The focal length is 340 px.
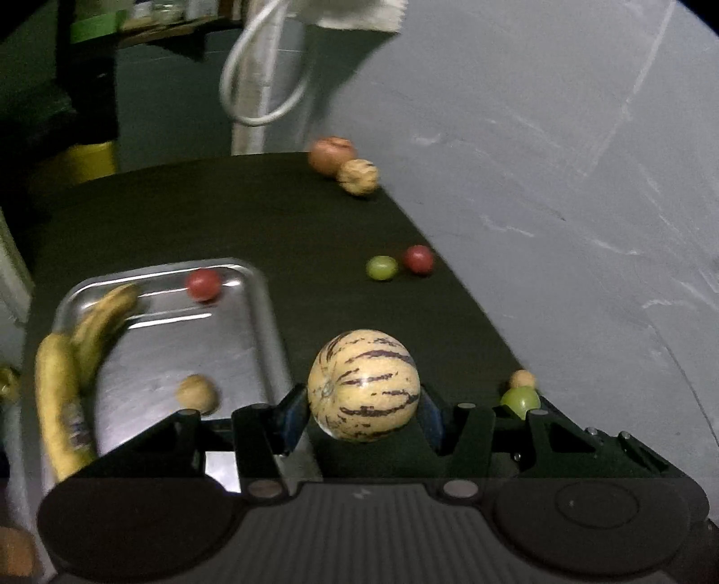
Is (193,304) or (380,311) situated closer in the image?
(193,304)

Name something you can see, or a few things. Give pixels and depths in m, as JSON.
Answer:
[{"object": "dark tabletop", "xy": [225, 216], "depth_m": 0.356}, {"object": "striped yellow melon", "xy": [364, 385], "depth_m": 0.132}, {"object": "red tomato", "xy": [205, 284], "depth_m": 0.263}, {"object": "grey wall", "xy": [562, 180], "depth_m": 0.247}, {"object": "metal tray", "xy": [252, 342], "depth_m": 0.265}, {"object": "small tan fruit", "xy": [197, 394], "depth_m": 0.203}]

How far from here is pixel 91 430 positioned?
0.177 meters

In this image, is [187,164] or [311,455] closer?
[311,455]

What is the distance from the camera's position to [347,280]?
34.0cm

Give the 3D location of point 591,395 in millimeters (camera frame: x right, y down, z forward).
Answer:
(222, 83, 262)

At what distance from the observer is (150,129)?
78.8 centimetres

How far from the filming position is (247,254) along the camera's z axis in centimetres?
32.8

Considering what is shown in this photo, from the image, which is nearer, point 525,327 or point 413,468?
point 413,468

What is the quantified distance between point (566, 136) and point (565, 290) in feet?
0.472

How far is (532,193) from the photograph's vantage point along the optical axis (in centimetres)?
27.9

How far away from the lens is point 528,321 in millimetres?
319

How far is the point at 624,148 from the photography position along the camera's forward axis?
0.183m

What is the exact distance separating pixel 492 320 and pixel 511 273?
0.206 feet

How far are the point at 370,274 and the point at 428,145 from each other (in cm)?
19.1

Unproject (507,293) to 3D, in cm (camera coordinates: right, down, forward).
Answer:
(15.5, -1.8, 33.7)

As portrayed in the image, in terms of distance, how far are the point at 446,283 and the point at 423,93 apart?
0.249 m

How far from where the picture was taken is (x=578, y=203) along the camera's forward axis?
0.240m
